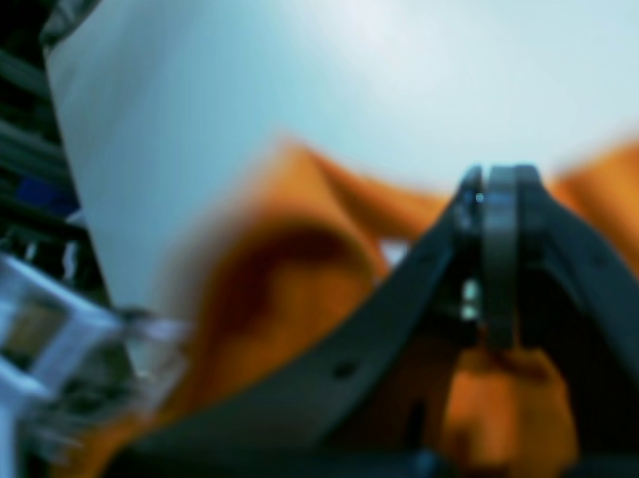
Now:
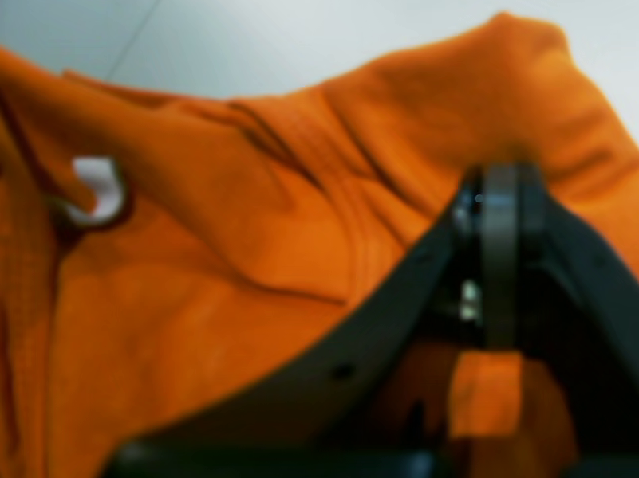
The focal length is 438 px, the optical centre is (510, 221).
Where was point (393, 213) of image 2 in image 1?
hidden
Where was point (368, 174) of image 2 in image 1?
hidden
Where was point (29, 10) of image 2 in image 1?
[254, 106]
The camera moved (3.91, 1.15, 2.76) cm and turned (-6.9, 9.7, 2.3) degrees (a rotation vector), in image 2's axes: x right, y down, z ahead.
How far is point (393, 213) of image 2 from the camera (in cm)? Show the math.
Match in image 1: hidden, so can't triangulate
Estimated depth ≈ 13.9 cm
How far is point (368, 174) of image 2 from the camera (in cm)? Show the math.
Match in image 1: hidden, so can't triangulate
Estimated depth ≈ 14.4 cm
